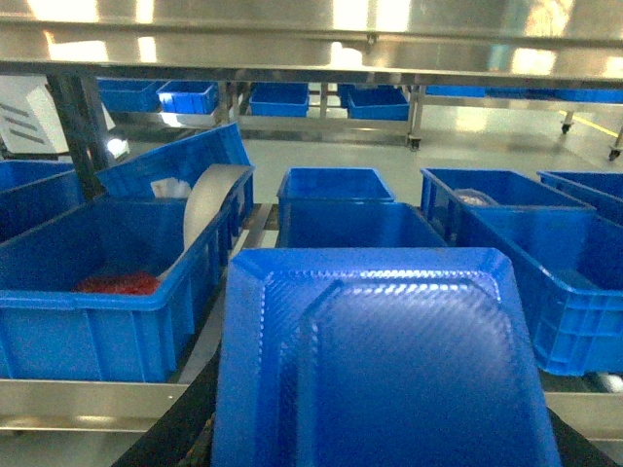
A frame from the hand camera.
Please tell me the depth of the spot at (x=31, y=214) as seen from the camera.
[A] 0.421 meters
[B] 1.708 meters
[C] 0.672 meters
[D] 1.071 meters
[D] 1.071 meters
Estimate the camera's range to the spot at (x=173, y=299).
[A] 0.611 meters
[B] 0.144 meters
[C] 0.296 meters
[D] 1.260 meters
[A] 0.611 meters
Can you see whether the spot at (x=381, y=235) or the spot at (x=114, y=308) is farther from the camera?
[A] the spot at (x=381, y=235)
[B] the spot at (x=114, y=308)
[A] the spot at (x=381, y=235)
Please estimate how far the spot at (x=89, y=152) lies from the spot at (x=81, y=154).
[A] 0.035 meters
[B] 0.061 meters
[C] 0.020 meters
[C] 0.020 meters
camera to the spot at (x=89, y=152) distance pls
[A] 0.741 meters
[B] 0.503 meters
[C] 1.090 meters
[C] 1.090 meters
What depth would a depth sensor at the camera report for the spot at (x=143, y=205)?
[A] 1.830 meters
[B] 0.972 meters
[B] 0.972 meters
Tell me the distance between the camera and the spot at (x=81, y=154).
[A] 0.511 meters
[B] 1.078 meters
[B] 1.078 meters
